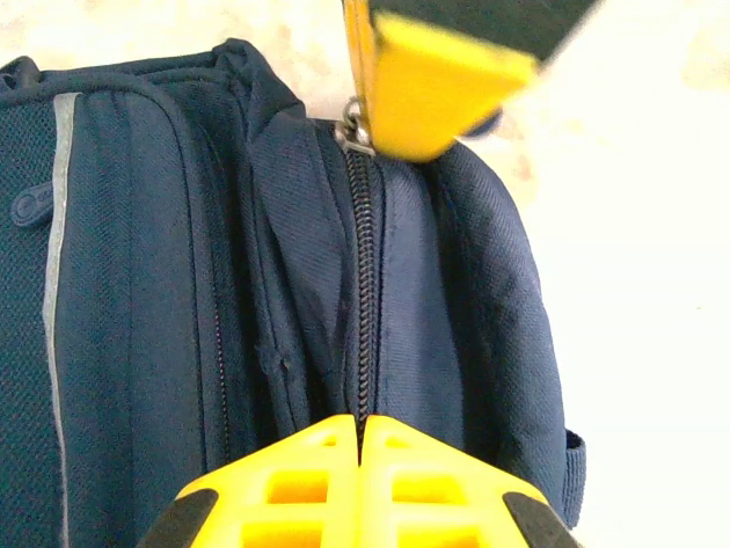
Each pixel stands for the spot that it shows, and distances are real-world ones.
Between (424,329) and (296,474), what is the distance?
5.7 centimetres

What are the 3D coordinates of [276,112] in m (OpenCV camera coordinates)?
(-0.026, -0.047, 0.133)

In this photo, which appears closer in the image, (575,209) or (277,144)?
(277,144)

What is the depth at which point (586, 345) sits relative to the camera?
0.186 m

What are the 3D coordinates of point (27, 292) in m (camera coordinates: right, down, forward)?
(-0.112, 0.006, 0.147)

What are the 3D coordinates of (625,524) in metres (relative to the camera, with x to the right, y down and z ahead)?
(0.094, 0.091, 0.164)

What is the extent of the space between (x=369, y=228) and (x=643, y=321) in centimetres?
13.9

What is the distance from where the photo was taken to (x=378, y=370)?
108 mm

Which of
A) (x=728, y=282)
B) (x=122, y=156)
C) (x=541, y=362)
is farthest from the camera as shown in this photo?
(x=728, y=282)

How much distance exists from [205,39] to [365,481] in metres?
0.290

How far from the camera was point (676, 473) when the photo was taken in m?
0.167

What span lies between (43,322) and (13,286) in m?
0.020

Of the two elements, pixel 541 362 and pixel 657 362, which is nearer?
pixel 541 362

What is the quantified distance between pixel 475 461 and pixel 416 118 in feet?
0.237

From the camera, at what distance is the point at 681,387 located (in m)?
0.176

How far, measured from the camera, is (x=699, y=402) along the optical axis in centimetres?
17.3

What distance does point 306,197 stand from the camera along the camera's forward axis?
0.113 meters

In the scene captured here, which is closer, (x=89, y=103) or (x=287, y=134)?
(x=287, y=134)

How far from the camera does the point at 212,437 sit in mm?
119

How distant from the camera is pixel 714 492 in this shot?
16.4 cm

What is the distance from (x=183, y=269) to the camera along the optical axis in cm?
12.9

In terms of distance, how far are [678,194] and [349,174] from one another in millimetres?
166

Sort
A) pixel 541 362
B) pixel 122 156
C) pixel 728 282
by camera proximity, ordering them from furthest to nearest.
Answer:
pixel 728 282 > pixel 122 156 > pixel 541 362
